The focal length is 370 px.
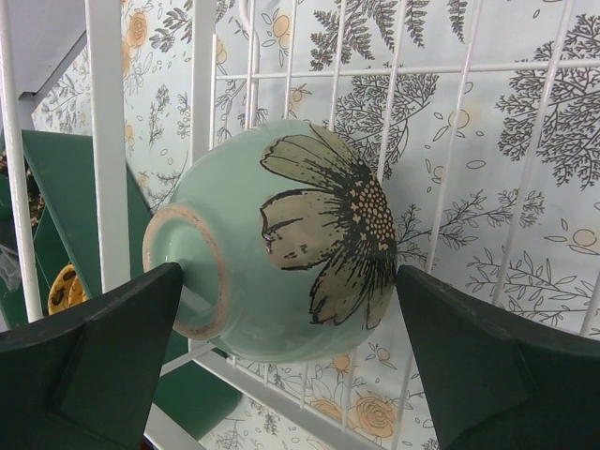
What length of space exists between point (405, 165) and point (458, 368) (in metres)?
0.117

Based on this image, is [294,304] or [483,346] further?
[294,304]

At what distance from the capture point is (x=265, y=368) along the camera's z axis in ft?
0.841

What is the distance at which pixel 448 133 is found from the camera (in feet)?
0.570

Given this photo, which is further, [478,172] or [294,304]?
[478,172]

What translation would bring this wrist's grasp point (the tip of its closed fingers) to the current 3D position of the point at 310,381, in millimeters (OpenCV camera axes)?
(14, 88, 105)

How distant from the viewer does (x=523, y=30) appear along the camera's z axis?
0.490 feet

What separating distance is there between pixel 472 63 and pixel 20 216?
0.199 meters

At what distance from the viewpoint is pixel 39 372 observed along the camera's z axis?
68 millimetres

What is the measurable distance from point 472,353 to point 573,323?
0.102 metres

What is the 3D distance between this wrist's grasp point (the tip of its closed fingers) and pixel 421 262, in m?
0.081

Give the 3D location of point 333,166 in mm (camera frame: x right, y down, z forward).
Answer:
(16, -24, 141)

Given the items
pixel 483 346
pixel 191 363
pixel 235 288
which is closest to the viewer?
pixel 483 346

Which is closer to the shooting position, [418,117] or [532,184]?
[532,184]

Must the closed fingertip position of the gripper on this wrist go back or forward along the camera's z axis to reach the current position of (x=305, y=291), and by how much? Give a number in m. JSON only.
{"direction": "back", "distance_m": 0.025}

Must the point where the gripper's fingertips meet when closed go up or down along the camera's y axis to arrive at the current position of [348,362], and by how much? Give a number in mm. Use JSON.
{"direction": "down", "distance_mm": 67}

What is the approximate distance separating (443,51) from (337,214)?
0.101 meters

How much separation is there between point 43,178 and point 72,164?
3.1 centimetres

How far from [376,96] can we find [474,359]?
5.72 inches

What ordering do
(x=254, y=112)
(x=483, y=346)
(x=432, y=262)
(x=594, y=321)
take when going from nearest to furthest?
(x=483, y=346) → (x=594, y=321) → (x=432, y=262) → (x=254, y=112)

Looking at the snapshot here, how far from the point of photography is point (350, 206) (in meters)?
0.136

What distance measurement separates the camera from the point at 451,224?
0.180 meters

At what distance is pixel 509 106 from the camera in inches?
6.17

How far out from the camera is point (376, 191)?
150 millimetres

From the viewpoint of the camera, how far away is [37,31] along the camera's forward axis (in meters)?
0.364

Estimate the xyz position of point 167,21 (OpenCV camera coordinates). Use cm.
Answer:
(-9.8, -16.2, 28.4)

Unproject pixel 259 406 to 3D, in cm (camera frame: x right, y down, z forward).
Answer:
(-2.7, 14.3, 29.4)
